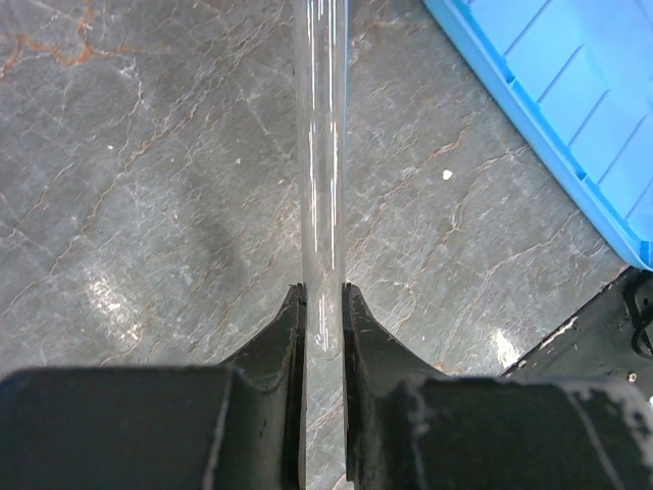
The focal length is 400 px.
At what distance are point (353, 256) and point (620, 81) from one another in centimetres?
25.7

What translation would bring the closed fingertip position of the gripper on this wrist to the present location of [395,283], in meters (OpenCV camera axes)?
(0.042, 0.004, 0.108)

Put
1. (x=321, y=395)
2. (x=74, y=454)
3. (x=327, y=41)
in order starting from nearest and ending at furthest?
(x=74, y=454) < (x=327, y=41) < (x=321, y=395)

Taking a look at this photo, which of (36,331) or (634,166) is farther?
(634,166)

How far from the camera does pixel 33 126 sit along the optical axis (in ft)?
0.611

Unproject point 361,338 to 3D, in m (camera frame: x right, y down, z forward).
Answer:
(0.007, 0.022, 0.096)

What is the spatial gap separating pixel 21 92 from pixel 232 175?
0.333ft

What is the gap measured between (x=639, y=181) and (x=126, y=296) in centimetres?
38.0

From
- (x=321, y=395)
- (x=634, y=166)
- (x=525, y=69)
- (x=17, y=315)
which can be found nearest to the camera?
(x=17, y=315)

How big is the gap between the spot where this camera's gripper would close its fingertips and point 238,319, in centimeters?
9.3

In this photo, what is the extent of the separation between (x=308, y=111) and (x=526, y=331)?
0.255 meters

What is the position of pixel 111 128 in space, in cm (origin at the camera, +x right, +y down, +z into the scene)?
(-11.0, -5.9, 19.8)

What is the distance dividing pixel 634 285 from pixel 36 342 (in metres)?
0.418

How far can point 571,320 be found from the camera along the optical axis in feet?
1.026

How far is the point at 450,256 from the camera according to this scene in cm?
27.1

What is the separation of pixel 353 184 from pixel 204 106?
0.309ft

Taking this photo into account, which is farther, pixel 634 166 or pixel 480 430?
pixel 634 166

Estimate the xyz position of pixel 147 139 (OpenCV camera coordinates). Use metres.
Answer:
(-0.095, -0.055, 0.203)

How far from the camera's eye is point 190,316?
21.5cm

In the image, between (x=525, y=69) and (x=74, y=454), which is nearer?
(x=74, y=454)

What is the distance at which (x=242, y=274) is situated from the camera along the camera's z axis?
0.732 ft

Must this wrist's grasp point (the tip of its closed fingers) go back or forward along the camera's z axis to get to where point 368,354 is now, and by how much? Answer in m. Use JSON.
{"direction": "back", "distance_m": 0.064}

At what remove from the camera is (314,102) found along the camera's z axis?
0.122 m

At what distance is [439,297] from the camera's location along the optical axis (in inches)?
10.59

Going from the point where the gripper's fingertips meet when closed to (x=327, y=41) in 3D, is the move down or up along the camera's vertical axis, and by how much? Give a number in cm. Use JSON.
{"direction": "up", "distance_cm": 8.0}

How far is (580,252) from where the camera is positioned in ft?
1.026

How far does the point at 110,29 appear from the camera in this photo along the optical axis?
195mm
